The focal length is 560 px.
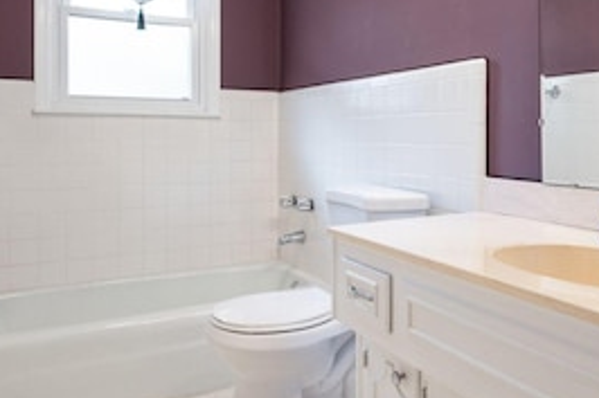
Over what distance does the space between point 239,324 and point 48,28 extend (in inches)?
70.5

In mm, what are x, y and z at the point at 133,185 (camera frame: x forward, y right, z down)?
(2978, -803, -93)

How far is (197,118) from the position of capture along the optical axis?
3040 millimetres

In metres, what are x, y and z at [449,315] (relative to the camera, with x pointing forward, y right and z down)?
(1.10, 0.30, 0.22)

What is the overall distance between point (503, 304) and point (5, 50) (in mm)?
2587

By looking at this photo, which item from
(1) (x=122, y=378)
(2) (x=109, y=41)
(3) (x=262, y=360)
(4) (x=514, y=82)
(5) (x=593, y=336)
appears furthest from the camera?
(2) (x=109, y=41)

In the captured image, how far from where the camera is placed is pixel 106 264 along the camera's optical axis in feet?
9.78

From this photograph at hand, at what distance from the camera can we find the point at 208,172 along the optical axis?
309cm

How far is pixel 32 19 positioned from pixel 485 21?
213cm

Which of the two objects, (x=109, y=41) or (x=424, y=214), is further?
(x=109, y=41)

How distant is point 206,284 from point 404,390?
1.85 m

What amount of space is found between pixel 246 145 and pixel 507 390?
2.36 m

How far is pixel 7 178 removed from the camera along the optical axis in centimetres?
278

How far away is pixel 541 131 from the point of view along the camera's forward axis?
4.96 ft

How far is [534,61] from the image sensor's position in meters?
1.53

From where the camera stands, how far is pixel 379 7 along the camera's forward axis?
2.22 m

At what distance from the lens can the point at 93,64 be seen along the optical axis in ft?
9.49

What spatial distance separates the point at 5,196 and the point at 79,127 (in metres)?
0.44

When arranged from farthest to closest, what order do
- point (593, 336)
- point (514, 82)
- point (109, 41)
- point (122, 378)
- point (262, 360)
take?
point (109, 41), point (122, 378), point (262, 360), point (514, 82), point (593, 336)

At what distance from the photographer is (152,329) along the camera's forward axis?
2410 millimetres

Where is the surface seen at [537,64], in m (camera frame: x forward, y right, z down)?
(1.52, 0.70, -0.40)

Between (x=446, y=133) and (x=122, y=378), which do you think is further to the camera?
(x=122, y=378)
